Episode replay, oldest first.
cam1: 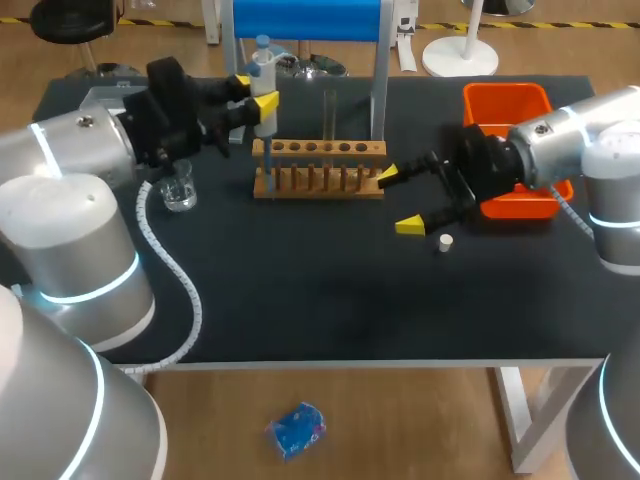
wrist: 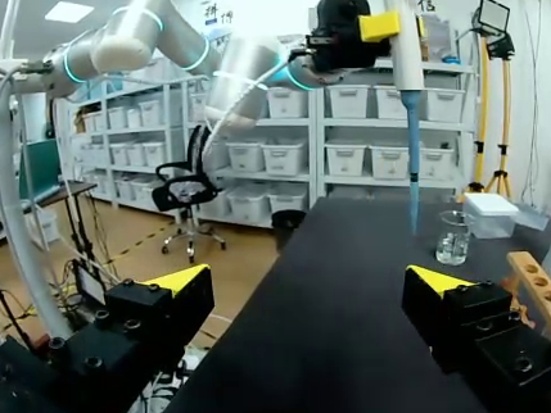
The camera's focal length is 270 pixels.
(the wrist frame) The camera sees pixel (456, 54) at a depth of 164cm.
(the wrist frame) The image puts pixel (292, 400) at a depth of 22cm.
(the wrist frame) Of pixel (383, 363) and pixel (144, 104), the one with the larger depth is pixel (144, 104).
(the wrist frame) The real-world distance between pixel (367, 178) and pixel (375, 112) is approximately 48cm.
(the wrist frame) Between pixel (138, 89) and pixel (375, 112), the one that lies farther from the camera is pixel (138, 89).
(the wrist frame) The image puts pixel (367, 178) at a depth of 184cm.
